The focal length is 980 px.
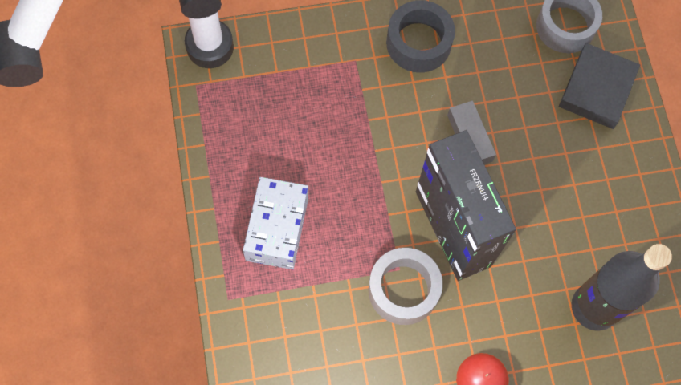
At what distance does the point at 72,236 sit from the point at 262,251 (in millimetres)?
1078

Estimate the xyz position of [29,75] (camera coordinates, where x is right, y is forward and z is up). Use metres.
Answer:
(-0.399, 1.253, 0.150)

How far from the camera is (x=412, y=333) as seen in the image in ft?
4.919

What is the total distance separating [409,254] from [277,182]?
231mm

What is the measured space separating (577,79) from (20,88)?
1527 millimetres

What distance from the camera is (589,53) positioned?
1.630 metres

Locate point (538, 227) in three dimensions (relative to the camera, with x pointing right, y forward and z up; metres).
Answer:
(0.316, 1.560, -0.056)

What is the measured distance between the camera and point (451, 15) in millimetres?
1681

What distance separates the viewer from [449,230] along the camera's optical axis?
57.32 inches

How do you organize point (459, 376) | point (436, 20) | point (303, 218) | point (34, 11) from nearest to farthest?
point (34, 11), point (459, 376), point (303, 218), point (436, 20)

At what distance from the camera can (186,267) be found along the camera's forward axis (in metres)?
2.384

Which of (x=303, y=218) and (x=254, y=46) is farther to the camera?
(x=254, y=46)

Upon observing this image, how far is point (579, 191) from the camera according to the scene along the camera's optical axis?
1.581 metres

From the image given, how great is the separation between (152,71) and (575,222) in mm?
1364

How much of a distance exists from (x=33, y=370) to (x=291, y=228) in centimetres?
110.0

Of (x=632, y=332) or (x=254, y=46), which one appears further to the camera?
(x=254, y=46)

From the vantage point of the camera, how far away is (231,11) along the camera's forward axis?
2616 millimetres

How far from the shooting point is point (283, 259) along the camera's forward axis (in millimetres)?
1477

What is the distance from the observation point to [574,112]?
162.3 centimetres

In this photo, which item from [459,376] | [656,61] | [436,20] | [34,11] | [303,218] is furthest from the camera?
[656,61]

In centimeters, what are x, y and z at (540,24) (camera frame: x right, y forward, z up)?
(33.8, 165.3, 28.5)

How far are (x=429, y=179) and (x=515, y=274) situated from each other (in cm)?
22.0
